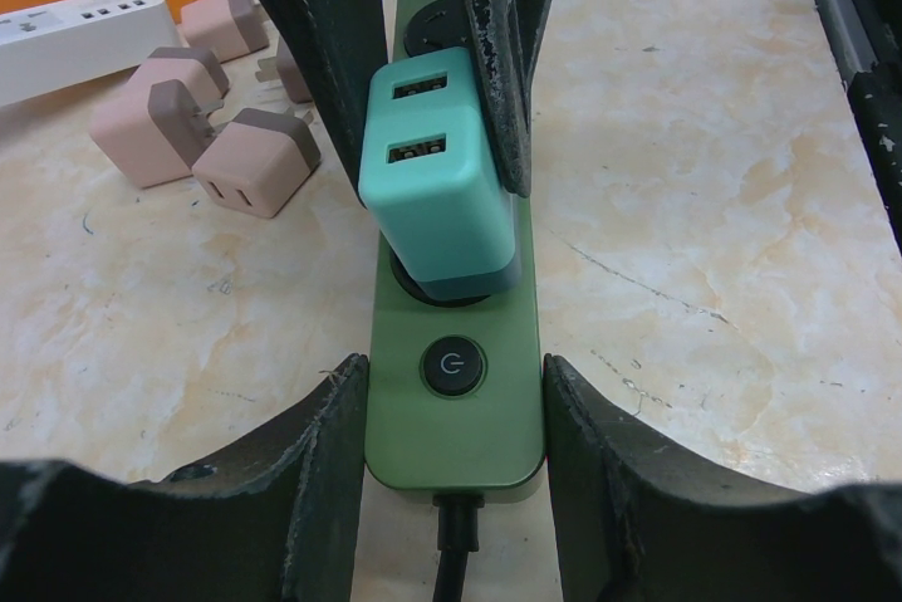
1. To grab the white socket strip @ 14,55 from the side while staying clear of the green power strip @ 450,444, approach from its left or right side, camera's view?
Left.
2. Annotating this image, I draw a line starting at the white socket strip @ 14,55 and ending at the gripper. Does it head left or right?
Right.
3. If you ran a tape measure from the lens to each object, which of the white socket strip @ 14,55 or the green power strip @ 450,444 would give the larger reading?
The white socket strip.
